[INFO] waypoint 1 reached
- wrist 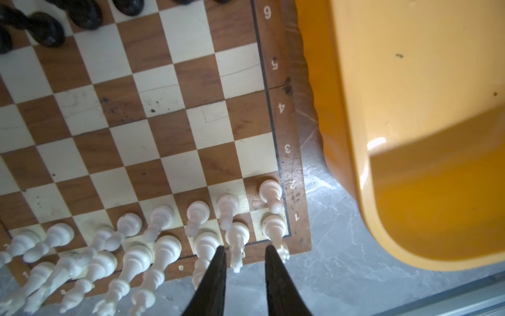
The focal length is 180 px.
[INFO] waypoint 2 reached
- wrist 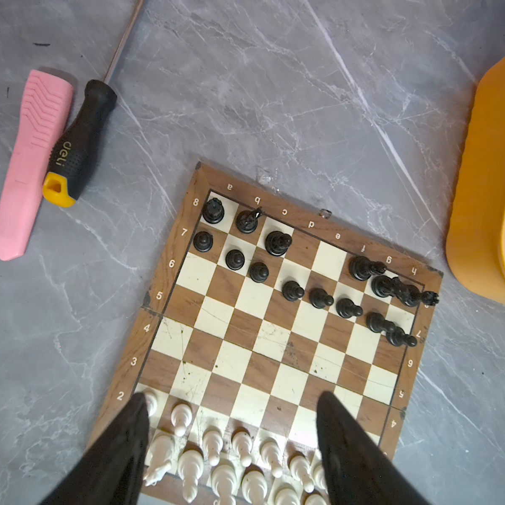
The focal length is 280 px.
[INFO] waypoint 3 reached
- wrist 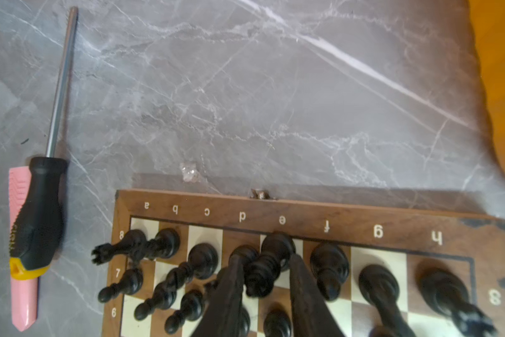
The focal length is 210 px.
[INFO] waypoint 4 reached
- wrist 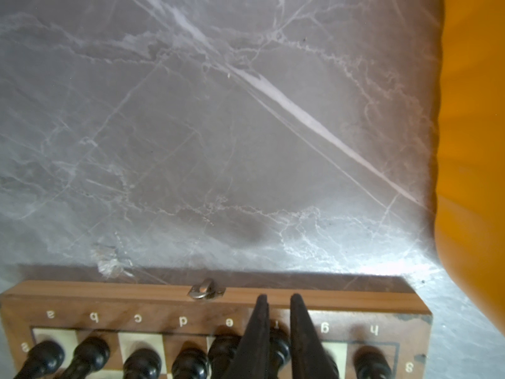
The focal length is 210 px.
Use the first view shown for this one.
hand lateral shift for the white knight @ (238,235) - 5 mm to the left
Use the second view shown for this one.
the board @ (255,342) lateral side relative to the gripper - right
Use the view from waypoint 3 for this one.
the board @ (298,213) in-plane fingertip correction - 20 mm to the right and 1 mm up
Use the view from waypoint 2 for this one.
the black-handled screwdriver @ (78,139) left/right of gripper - left
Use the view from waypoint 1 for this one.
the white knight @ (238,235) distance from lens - 124 mm
